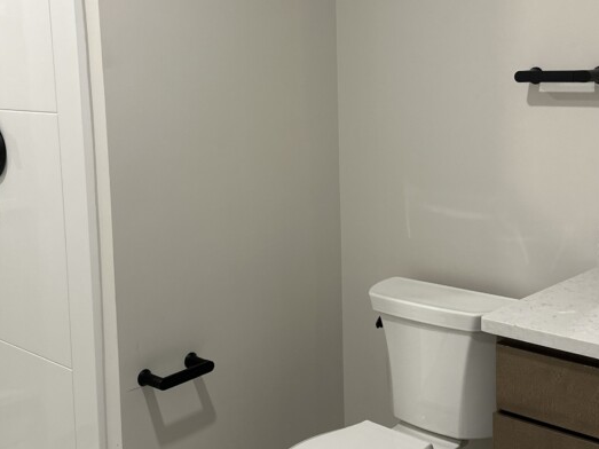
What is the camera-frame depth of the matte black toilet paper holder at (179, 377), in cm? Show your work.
Opposite edges: (139, 386), (211, 360)
True size parallel to the image plane ≈ 20.3 cm
Size in the image = √((211 − 139)² + (386 − 360)²) = 77 px
Focal length ≈ 860 px
Depth = focal length × true size / size in the image = 860 × 20.3 / 77 = 226.7 cm
